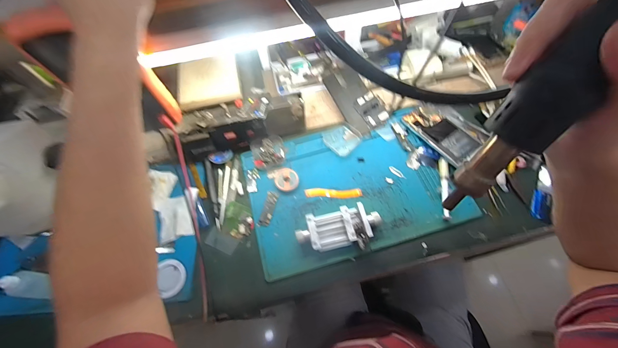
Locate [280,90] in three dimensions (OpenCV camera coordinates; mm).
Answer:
(-65, -188, 603)

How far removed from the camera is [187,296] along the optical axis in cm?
41.8

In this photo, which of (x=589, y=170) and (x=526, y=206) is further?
(x=526, y=206)

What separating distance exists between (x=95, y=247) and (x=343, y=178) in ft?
1.220

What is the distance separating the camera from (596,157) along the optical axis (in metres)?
0.190

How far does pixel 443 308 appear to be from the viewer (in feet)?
1.902

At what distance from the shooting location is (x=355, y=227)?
0.425 m

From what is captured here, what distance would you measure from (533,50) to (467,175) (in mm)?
88

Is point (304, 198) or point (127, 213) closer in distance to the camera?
point (127, 213)

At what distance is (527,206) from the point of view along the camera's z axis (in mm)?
452

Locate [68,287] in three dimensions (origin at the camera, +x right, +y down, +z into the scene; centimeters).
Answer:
(-19.3, 9.2, 21.4)

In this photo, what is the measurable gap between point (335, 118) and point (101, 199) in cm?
44.2

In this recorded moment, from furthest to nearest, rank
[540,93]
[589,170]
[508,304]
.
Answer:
[508,304] → [589,170] → [540,93]

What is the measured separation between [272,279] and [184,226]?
182mm

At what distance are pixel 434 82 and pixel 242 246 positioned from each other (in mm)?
529

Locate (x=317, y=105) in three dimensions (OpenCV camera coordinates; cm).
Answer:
(1.8, -15.2, 58.8)

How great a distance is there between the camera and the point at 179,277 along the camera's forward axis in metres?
0.432

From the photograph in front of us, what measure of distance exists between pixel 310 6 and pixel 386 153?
32.9cm

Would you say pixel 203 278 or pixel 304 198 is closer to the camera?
pixel 203 278

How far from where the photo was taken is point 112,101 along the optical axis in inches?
8.54

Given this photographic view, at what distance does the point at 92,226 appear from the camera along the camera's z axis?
0.716ft

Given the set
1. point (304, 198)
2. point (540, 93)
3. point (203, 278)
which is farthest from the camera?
point (304, 198)

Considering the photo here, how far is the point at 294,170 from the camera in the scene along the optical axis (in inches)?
19.88
